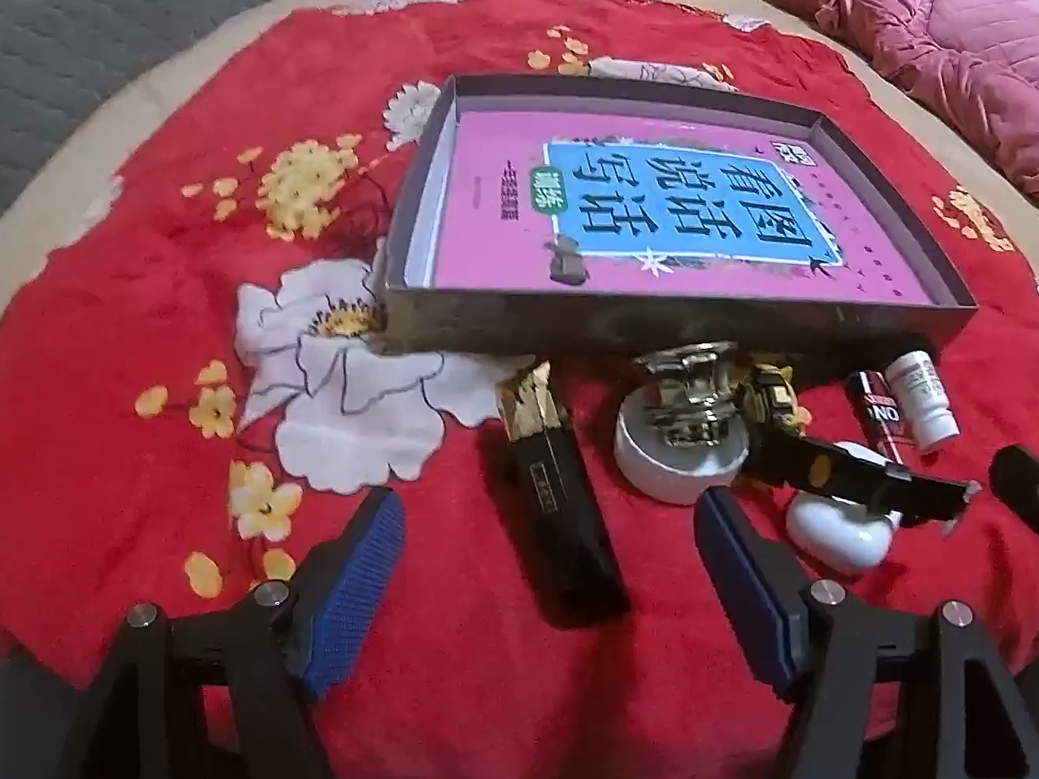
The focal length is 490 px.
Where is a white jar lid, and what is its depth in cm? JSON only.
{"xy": [671, 474], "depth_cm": 15.7}
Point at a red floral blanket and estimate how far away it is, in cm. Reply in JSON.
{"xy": [184, 410], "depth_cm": 17.1}
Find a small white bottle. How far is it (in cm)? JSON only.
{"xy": [914, 381], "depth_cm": 18.4}
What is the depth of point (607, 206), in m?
0.253
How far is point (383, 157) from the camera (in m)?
0.287
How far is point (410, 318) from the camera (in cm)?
18.2
